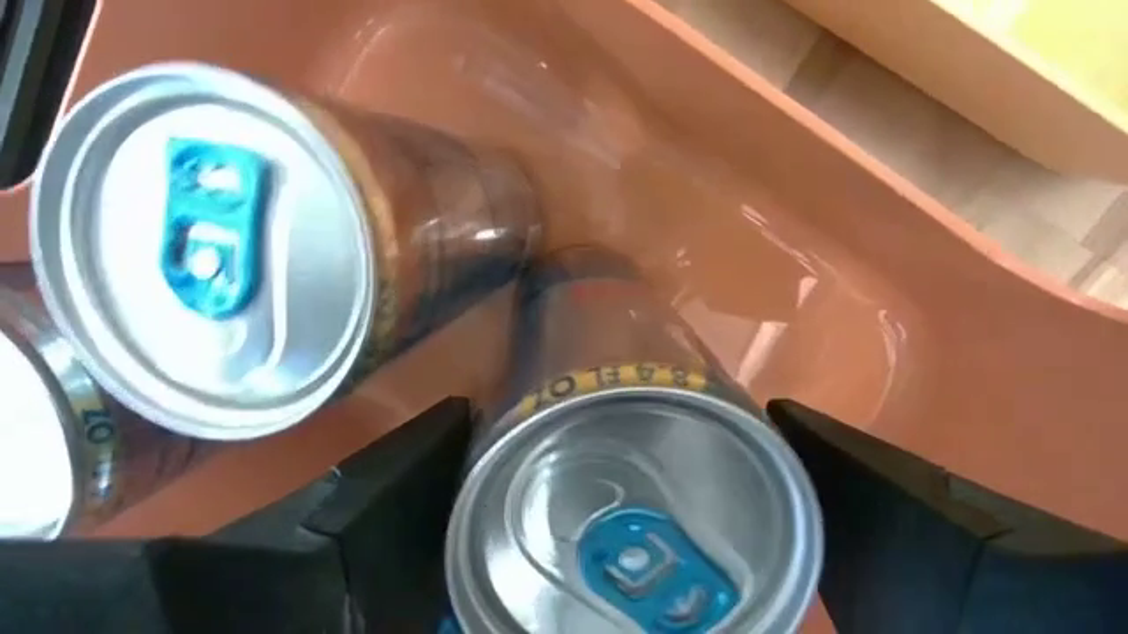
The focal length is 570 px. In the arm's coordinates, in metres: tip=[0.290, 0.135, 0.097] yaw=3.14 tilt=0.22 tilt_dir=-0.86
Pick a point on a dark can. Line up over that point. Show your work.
Dark can: pixel (628, 511)
Where the gripper would land: (621, 422)
Error right in the picture ≈ 0.003 m
Error up in the picture ≈ 0.001 m
Picture right, in the arm's axes = (cos(yaw), sin(yaw)) = (cos(3.14), sin(3.14)) = (-1.000, 0.002)
Picture up, in the arm's axes = (-sin(yaw), cos(yaw)) = (-0.002, -1.000)
Move = error right × picture right + error up × picture up = 0.003 × (-1.000, 0.002) + 0.001 × (-0.002, -1.000) = (-0.003, -0.001) m
New position = tip + move = (0.290, 0.135) + (-0.003, -0.001) = (0.287, 0.134) m
Length of the move = √((-0.003)² + (-0.001)²) = 0.003 m
Already lined up (within 0.02 m)? 0.003 < 0.02, so yes
